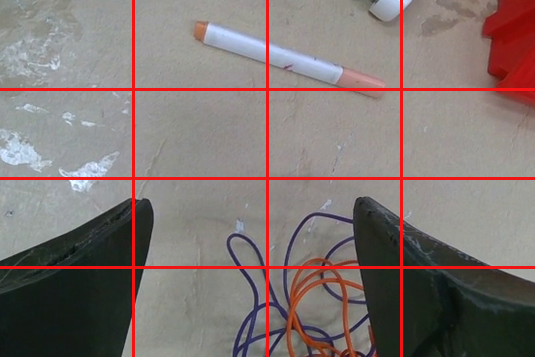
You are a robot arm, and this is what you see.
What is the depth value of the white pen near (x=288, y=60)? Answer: 252 mm
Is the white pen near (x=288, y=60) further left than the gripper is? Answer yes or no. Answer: No
